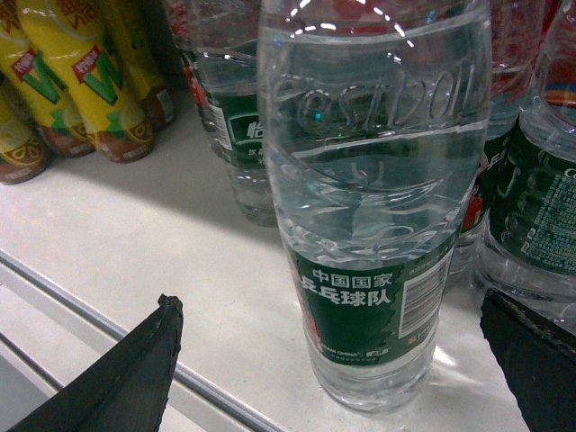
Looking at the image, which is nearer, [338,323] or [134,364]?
[134,364]

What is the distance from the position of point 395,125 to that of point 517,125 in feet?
0.33

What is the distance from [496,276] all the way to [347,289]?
0.12 meters

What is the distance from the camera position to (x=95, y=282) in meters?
0.28

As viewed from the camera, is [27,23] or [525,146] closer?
[525,146]

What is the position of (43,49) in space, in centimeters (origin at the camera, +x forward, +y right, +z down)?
(31.4, -22.2, -15.3)

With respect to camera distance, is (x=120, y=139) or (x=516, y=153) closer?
(x=516, y=153)

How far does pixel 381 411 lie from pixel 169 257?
0.623 ft

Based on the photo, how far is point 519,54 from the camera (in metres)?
0.13

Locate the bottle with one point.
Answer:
(369, 225)

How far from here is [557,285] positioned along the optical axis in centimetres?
16.5

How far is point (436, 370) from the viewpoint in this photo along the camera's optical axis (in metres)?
0.19

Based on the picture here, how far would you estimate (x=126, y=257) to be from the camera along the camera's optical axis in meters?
0.29

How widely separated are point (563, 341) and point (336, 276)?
5.2 cm

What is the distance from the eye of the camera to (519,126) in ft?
0.48

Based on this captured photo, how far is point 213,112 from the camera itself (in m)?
0.23

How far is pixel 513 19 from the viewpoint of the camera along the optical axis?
0.13 meters

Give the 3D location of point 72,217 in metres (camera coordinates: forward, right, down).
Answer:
(0.344, -0.215, -0.006)
